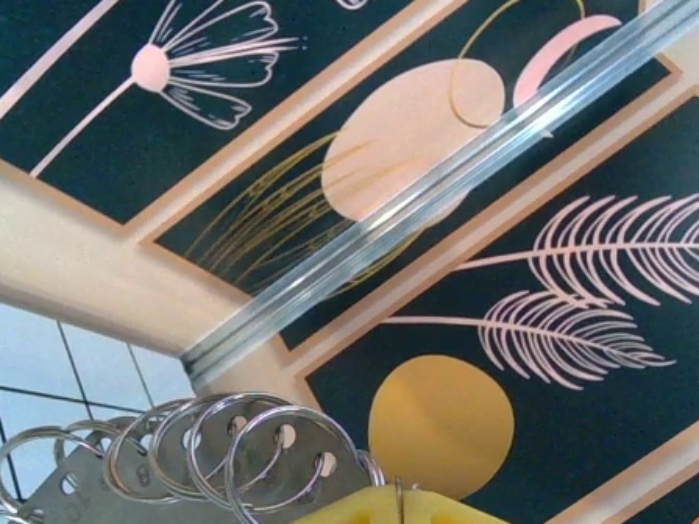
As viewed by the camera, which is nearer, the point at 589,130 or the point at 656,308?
the point at 656,308

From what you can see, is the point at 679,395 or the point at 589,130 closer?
the point at 679,395

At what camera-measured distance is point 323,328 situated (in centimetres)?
83.0

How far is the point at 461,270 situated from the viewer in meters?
0.78

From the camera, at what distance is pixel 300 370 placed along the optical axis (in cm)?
82.3

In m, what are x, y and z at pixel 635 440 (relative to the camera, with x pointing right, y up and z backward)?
(0.311, -0.194, -0.641)

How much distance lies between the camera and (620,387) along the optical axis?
2.180 ft

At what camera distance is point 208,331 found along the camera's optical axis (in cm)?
84.4

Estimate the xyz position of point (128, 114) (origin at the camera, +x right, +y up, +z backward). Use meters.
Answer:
(-0.181, 0.121, -0.526)

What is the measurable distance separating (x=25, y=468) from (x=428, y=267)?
1.651 feet

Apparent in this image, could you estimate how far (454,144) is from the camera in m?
0.79

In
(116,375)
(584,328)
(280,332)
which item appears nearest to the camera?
(116,375)

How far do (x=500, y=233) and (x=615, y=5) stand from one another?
30.1 centimetres

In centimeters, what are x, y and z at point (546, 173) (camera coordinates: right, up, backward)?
(25.3, 11.2, -78.1)

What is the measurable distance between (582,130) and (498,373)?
331 millimetres

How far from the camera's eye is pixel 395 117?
2.281ft

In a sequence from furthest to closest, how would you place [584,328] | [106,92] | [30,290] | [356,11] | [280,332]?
[280,332] > [584,328] > [30,290] > [356,11] > [106,92]

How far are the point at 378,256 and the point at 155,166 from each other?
33.8cm

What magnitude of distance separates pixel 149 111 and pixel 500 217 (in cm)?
44.5

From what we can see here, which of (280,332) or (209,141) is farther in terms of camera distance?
(280,332)

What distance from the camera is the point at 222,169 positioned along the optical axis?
24.69 inches

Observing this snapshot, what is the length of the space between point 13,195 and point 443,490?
20.94 inches

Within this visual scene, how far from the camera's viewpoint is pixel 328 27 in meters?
0.56
